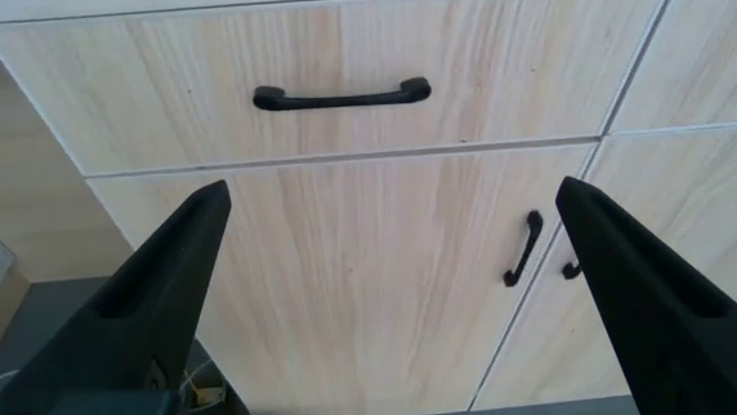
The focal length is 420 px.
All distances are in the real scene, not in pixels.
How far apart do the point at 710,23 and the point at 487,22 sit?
191 millimetres

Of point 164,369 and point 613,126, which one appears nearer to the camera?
point 164,369

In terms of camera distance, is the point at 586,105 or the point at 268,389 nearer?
the point at 586,105

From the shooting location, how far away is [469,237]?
51.3 cm

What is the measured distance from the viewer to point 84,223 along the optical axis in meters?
1.064

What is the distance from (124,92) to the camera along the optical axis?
0.987 feet

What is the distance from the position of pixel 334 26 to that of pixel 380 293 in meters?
0.387

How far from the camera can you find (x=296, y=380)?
0.792 meters

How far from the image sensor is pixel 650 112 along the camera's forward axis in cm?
40.1

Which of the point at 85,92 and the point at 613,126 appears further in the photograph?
the point at 613,126

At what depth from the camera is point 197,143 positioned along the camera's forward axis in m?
0.346

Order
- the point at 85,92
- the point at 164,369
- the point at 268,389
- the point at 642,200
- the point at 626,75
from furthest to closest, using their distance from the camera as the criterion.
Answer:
the point at 268,389 > the point at 642,200 > the point at 626,75 > the point at 85,92 > the point at 164,369

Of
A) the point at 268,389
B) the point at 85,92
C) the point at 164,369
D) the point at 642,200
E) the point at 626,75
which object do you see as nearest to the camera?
the point at 164,369

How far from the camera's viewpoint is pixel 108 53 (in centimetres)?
27.8

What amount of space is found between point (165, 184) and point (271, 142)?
0.357 feet

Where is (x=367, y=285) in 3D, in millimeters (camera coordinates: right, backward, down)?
(-1, -567, 104)

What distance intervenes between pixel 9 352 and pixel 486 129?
133.4cm

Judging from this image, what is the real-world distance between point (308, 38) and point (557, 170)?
0.964 ft

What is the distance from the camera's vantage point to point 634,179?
473mm

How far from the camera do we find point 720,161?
1.495 ft

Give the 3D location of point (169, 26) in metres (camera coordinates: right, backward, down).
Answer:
(-0.128, -0.270, -0.116)

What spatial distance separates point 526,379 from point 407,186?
64.7 centimetres

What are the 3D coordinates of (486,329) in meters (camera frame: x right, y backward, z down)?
(0.199, -0.715, 0.206)
